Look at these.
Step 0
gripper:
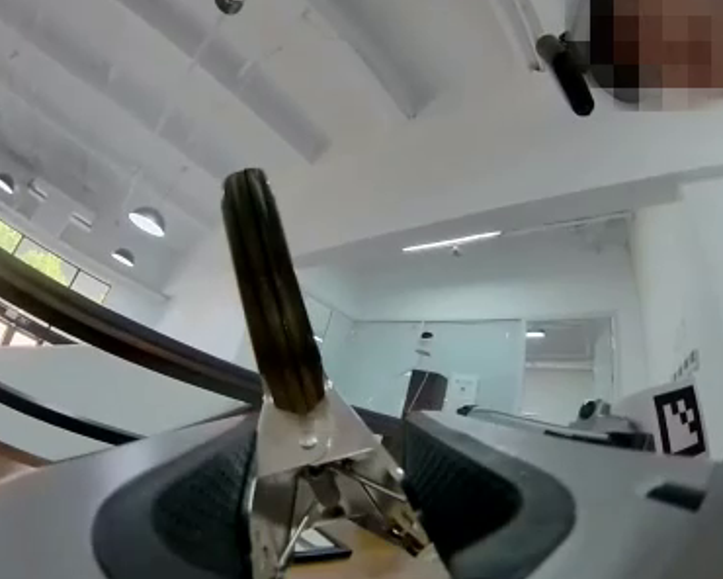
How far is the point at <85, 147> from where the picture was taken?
About 3.48 m.
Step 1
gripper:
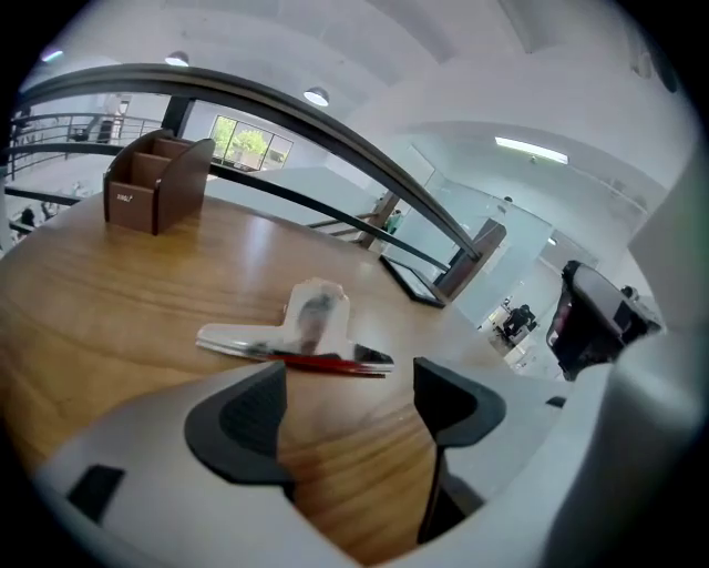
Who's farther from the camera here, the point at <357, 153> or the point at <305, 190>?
The point at <305, 190>.
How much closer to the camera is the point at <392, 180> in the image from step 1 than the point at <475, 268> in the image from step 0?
3.29 m.
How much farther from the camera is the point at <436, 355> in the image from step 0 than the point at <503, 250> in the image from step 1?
1.32 m.
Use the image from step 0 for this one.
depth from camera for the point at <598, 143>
About 1.26 m.
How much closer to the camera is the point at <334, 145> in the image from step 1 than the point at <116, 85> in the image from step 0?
2.35 m.
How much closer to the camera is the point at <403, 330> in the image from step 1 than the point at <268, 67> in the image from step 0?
2.27 m.
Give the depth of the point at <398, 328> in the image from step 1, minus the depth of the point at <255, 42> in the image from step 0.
-2.01 m.
